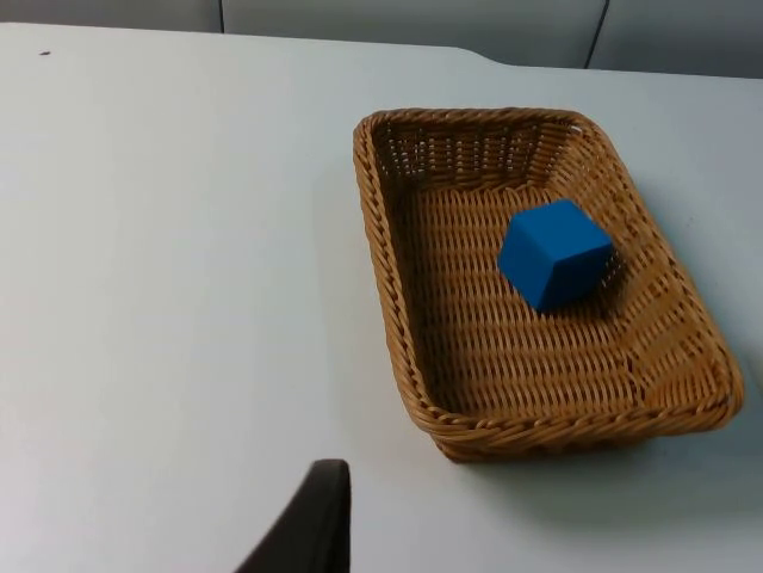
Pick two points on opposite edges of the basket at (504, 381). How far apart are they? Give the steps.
Physical span ≈ 19.8 cm
Opposite edges: (381, 299), (670, 249)
Apparent span = √((670 - 381)² + (299 - 249)²) = 293 px
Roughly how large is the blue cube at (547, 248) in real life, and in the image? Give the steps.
Physical span ≈ 7.8 cm
Opposite edges: (515, 216), (590, 291)
Apparent span = √((590 - 515)² + (291 - 216)²) = 106 px
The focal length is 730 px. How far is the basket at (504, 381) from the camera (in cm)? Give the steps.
Depth = focal length × physical span / apparent span = 730 × 19.8 / 293 = 49.3 cm
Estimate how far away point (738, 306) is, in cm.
55.8
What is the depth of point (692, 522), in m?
0.435
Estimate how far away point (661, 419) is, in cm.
39.7
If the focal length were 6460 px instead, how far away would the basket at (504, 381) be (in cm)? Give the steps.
Depth = focal length × physical span / apparent span = 6460 × 19.8 / 293 = 436.5 cm
